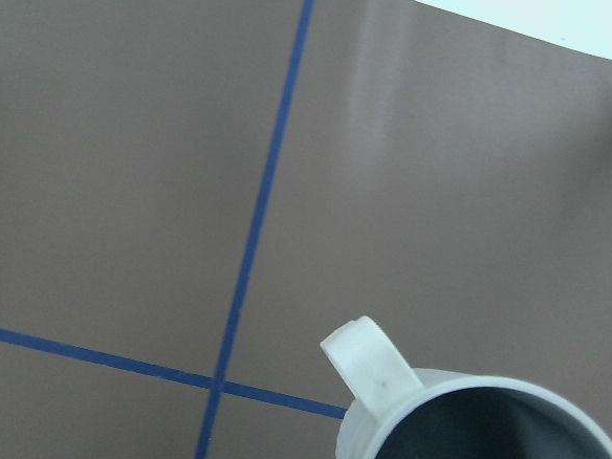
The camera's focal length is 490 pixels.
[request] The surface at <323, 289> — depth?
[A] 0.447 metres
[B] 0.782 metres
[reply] [A]
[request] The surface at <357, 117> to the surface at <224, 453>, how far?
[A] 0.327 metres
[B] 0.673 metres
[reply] [A]
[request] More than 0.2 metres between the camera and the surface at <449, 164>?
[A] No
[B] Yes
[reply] [B]
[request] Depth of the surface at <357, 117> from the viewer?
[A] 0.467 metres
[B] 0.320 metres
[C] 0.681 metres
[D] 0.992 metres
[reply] [A]
